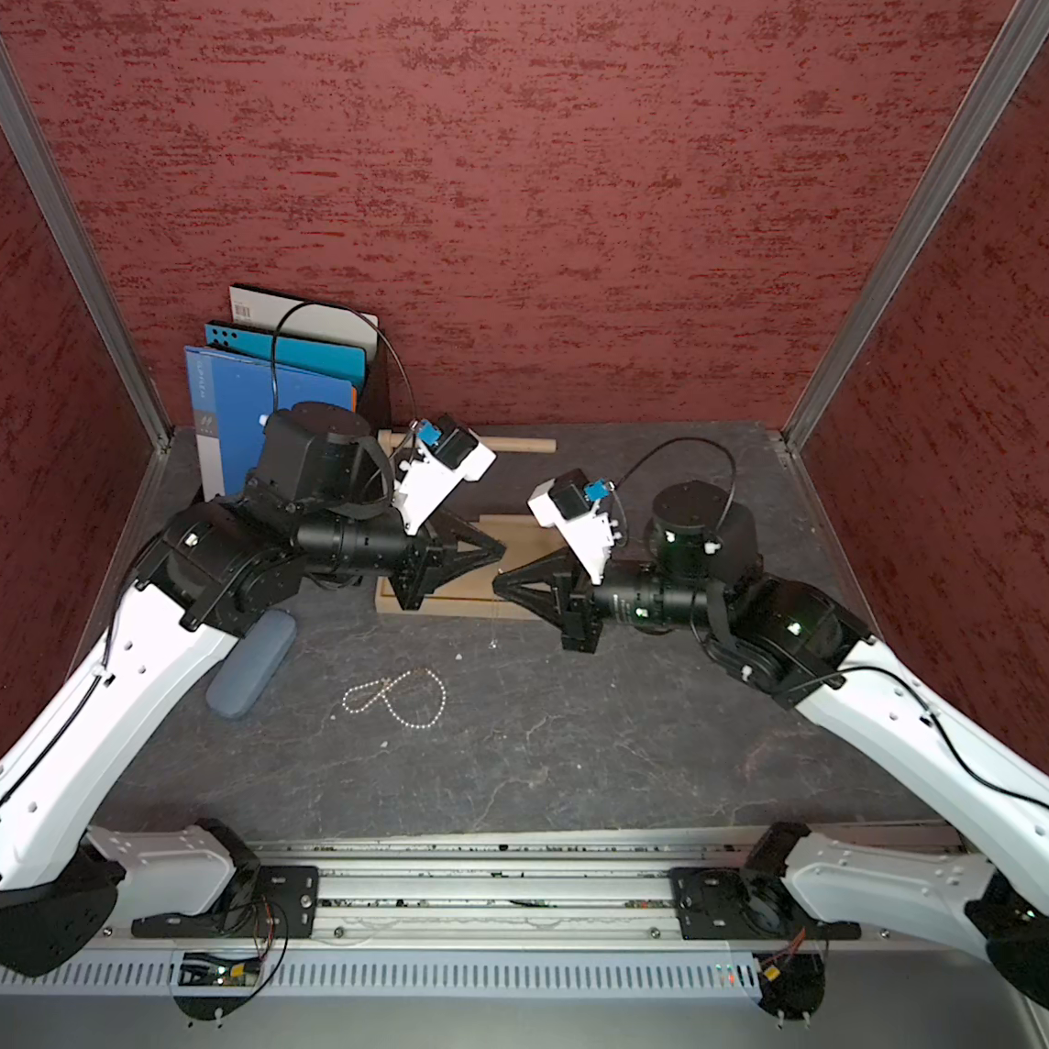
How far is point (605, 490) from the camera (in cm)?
54.0
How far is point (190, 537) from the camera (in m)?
0.429
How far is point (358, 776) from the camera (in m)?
0.849
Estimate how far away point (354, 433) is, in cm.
46.0
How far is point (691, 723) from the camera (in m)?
0.893
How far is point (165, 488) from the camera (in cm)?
115.1
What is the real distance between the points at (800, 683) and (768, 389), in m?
0.863
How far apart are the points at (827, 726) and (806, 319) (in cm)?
82.3
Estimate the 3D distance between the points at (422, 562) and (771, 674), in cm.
26.1
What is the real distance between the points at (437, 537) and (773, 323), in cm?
85.3
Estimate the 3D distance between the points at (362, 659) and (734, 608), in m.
0.580
